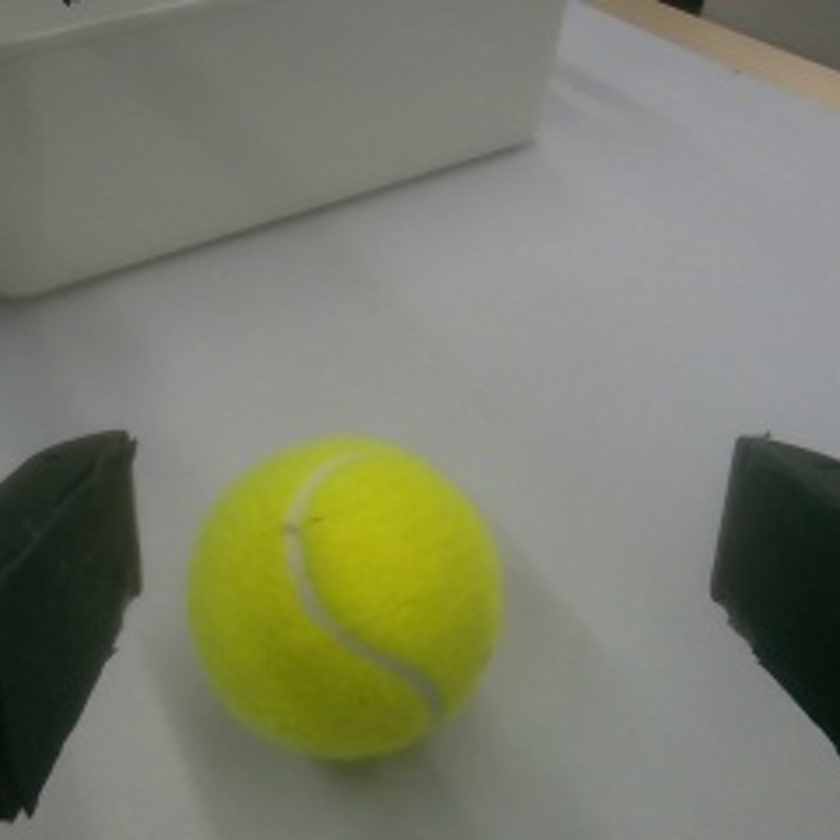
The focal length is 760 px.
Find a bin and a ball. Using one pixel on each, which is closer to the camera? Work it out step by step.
Bin: at (194, 145), depth ≈ 27.9 cm
Ball: at (348, 596), depth ≈ 13.2 cm
Depths: 13.2 < 27.9
Closer: ball
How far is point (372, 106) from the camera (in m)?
0.306
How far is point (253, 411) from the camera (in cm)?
25.1
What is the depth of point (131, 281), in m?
0.301
